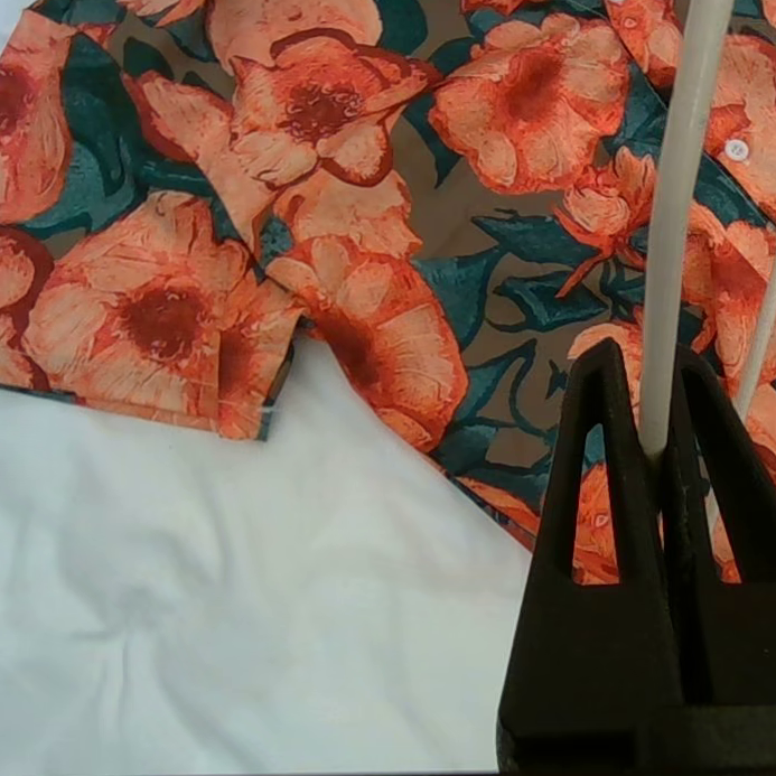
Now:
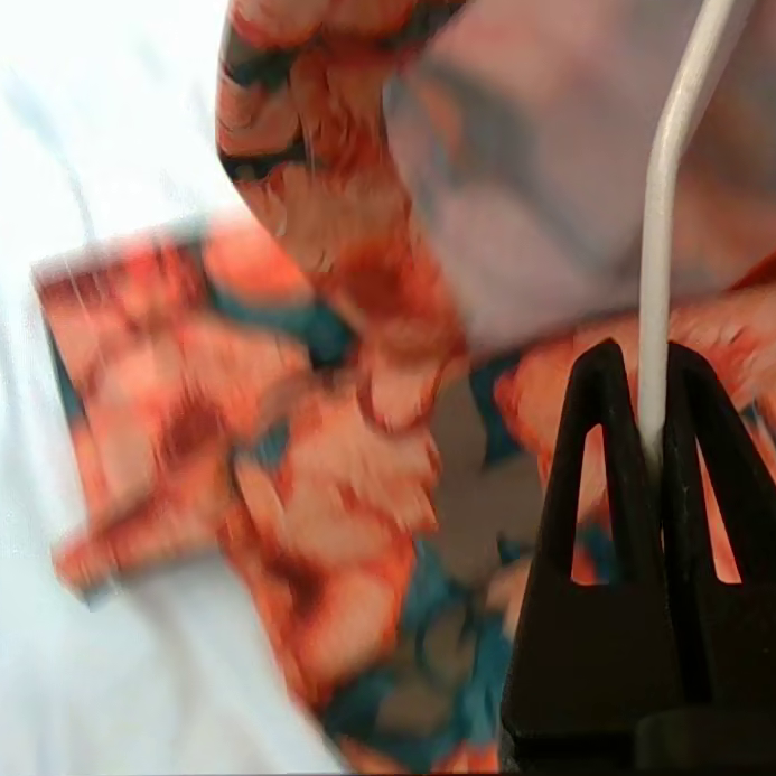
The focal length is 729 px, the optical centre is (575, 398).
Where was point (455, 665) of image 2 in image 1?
[552, 414]
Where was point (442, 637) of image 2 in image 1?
[538, 392]
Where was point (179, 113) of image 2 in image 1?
out of view
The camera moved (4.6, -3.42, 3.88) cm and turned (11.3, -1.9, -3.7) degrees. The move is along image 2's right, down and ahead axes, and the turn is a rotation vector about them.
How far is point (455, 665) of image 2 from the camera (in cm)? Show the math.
In image 1: (552, 414)
Lens distortion: small
Corrected for the turn = (552, 414) rotated by (-11.3, 1.9, 3.7) degrees = (570, 559)
Parallax in x = 570 - 455 = 115 px
Pixels from centre = 570 - 575 = -5 px
Depth = (focal length × move right - pixels from centre × move ahead) / parallax = (729 × 4.6 - (-5) × 3.88) / 115 = (3353.4 - (-19.4)) / 115 = 3372.8 / 115 = 29.3 cm
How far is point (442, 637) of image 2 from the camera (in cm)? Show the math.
In image 1: (538, 392)
Lens distortion: small
Corrected for the turn = (538, 392) rotated by (-11.3, 1.9, 3.7) degrees = (558, 536)
Parallax in x = 558 - 442 = 116 px
Pixels from centre = 558 - 575 = -17 px
Depth = (focal length × move right - pixels from centre × move ahead) / parallax = (729 × 4.6 - (-17) × 3.88) / 116 = (3353.4 - (-65.96)) / 116 = 3419.36 / 116 = 29.5 cm
